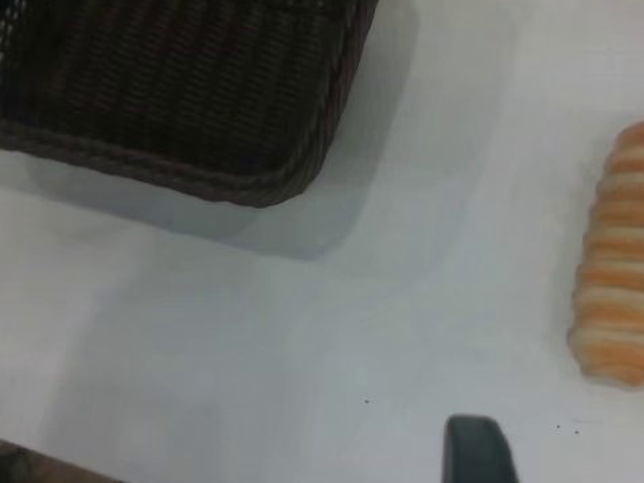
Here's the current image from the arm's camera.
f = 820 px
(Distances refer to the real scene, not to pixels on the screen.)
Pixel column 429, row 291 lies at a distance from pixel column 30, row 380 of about 26.1 centimetres.
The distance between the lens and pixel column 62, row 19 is 60.6 centimetres.
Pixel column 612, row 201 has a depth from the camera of 45.0 centimetres.
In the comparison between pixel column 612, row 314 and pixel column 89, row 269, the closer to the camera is pixel column 612, row 314.
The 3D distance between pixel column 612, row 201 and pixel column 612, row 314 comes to 6.5 centimetres.
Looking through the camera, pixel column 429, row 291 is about 49.1 centimetres away.
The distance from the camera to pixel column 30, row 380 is 52.5 centimetres.
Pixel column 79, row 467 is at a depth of 49.9 centimetres.
